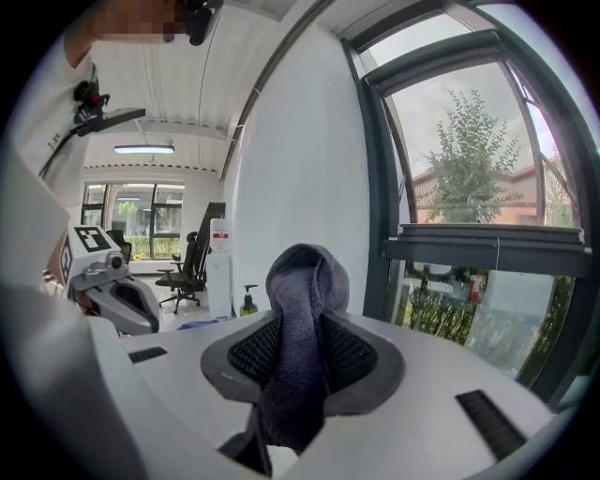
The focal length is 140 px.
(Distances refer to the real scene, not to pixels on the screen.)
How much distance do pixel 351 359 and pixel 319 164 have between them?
408 mm

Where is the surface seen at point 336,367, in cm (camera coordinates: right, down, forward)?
(2.2, 8.5, 7.6)

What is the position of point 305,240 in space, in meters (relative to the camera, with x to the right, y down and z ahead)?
(0.006, -0.004, 0.410)

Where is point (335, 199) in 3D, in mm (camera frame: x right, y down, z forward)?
(85, -114, 362)

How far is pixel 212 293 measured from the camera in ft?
5.13

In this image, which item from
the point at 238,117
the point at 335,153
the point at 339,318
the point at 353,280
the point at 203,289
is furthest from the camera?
the point at 203,289

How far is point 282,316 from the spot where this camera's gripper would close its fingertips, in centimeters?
1.7

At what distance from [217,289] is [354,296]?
1.78m

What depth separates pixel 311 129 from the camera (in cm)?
38.9

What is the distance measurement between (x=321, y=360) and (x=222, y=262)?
6.153 ft

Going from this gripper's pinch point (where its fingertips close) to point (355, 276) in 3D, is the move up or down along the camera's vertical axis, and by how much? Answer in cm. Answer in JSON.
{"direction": "down", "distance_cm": 5.6}

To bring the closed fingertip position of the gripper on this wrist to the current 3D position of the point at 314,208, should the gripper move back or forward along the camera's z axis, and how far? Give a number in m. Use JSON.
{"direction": "forward", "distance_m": 0.270}

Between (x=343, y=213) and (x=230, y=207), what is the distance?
2026 mm

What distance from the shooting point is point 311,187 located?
387 mm

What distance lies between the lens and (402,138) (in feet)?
1.45

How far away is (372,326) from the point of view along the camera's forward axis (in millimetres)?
68

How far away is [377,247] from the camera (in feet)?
1.52

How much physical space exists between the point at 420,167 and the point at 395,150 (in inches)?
4.59

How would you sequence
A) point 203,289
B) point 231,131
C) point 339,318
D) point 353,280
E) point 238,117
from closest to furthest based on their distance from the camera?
point 339,318, point 353,280, point 238,117, point 231,131, point 203,289

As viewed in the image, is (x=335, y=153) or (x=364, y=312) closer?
(x=335, y=153)

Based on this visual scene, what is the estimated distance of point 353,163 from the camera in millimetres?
409

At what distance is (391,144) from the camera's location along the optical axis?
0.43m

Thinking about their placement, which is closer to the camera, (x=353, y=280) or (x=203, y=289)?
(x=353, y=280)

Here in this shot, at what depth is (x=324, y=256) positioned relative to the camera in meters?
0.10

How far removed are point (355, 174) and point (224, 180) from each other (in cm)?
381.1

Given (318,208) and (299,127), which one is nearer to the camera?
(318,208)

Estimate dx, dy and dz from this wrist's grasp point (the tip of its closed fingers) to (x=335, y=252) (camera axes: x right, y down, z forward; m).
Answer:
(0.092, -0.024, 0.261)
